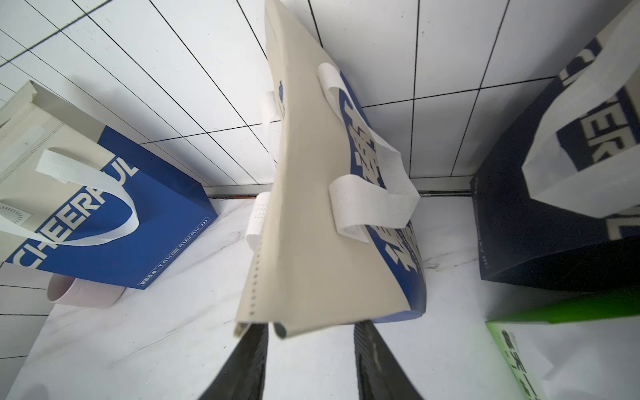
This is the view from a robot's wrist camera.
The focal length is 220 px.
1. How far does the hand need to go straight ahead to be even with the dark navy bag near [536, 243] in cm? Answer in JSON.
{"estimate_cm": 6.9}
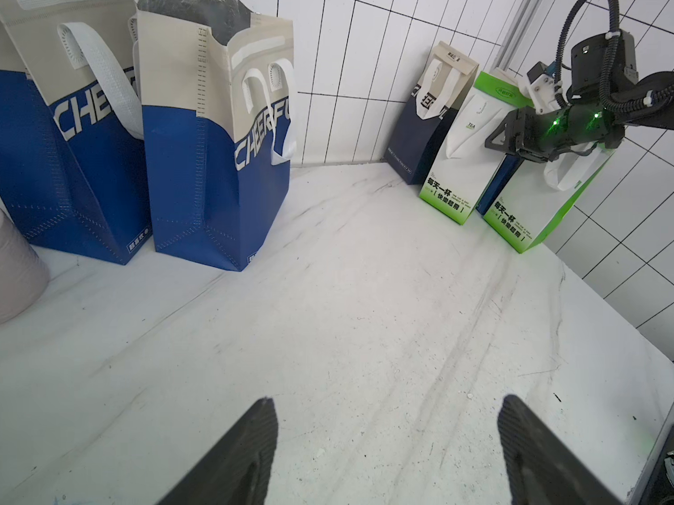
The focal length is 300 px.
2. How far does the hand need to go straight ahead to be even with the blue bags near [209, 177] in cm? Answer in JSON.
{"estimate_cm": 27.1}
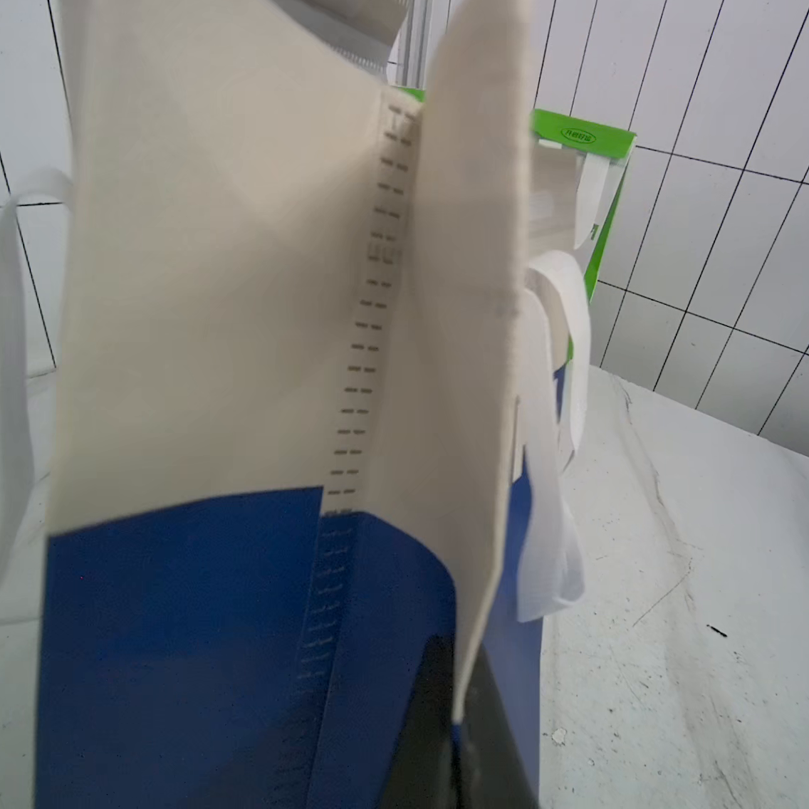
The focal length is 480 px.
3. How far does the hand need to go straight ahead to be even with the side gusset near [359, 325] in cm? Answer in JSON.
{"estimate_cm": 2.5}
